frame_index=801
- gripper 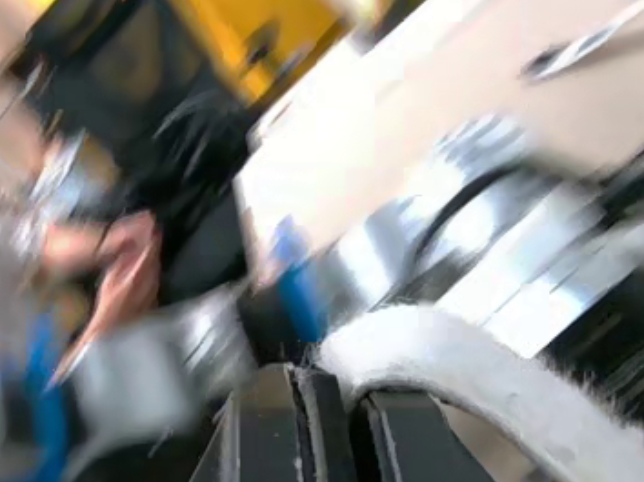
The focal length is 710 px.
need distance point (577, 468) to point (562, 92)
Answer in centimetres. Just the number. 43.0
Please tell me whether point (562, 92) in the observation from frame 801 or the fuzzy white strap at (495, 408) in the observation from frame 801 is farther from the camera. point (562, 92) in the observation from frame 801
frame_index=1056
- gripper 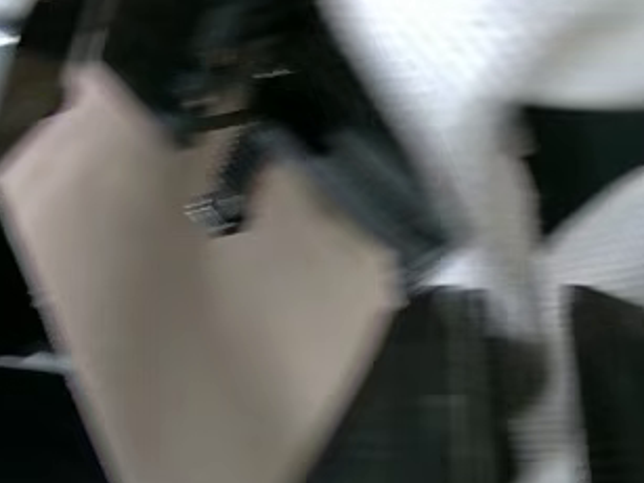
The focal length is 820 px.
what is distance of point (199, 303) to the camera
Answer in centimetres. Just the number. 25.9
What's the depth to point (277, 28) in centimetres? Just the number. 16.6
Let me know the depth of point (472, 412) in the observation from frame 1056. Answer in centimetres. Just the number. 7.0
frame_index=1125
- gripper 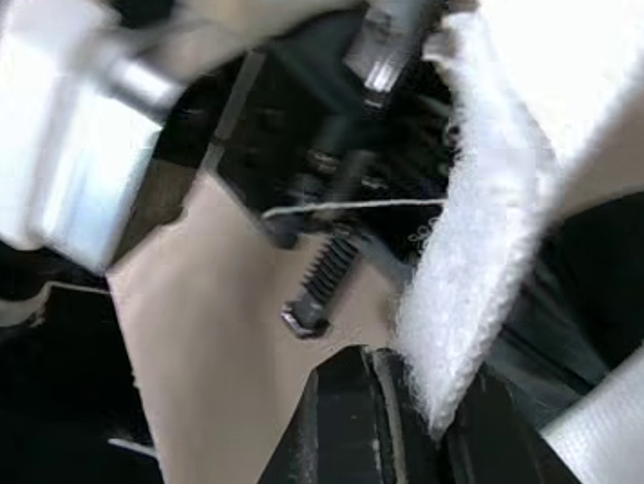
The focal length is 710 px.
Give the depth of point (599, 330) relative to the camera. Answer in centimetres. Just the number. 14.9
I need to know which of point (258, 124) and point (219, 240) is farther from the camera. point (219, 240)
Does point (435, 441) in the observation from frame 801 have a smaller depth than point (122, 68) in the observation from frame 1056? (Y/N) Y
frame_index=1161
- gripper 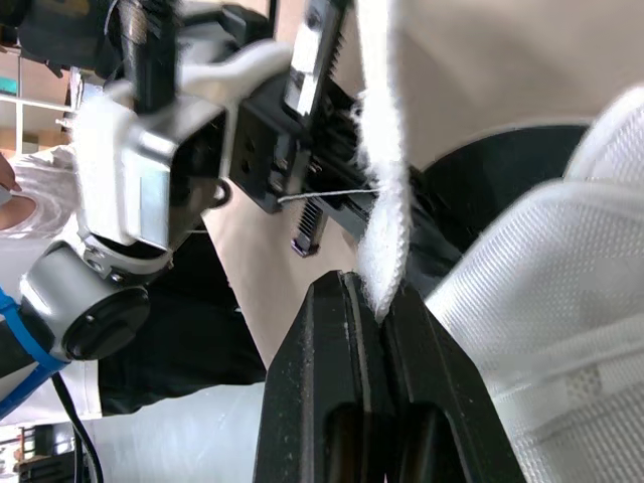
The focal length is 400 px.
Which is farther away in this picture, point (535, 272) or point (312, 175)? point (312, 175)
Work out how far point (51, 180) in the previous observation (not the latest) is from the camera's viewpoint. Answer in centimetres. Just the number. 12.2
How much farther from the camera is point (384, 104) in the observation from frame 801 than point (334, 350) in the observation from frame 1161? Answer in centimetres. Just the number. 62.0
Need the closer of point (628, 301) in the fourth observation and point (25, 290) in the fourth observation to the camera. point (628, 301) in the fourth observation
